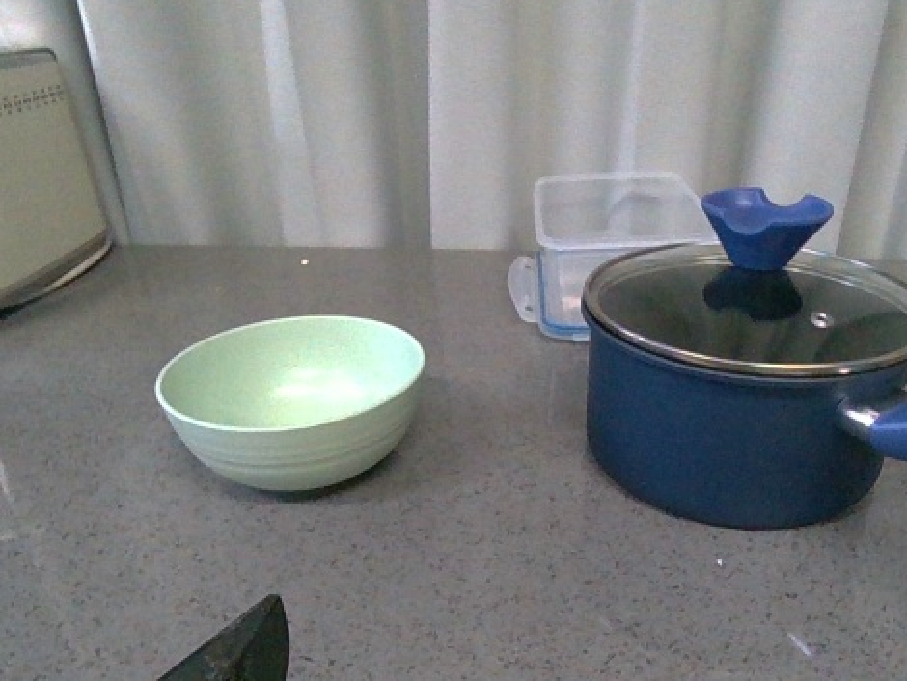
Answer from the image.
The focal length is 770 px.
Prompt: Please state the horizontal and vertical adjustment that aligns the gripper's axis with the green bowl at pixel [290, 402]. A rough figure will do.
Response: Move 15 centimetres left and 13 centimetres down.

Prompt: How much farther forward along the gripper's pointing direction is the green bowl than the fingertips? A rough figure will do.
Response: Something like 32 centimetres.

